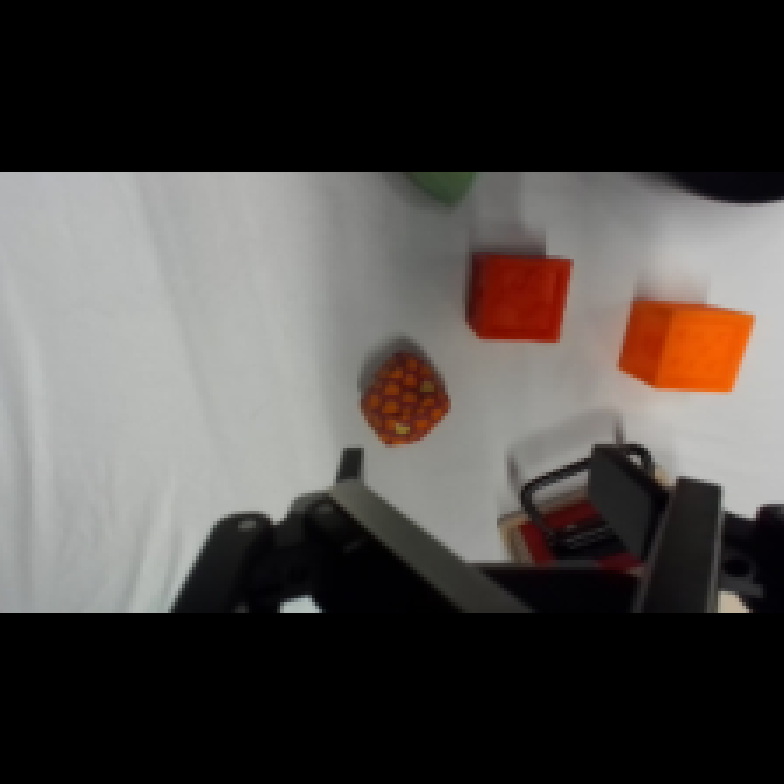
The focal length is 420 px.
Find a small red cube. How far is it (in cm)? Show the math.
Pixel: (512, 299)
Endpoints: (474, 295), (565, 302)
Apparent size = sqrt((565 - 474)^2 + (302 - 295)^2) = 91 px
Actual size: about 6.0 cm
Distance = focal length * actual size / apparent size = 420 * 6.0 / 91 = 27.7 cm
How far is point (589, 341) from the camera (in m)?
0.344
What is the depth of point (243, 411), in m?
0.365
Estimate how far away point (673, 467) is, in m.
0.382
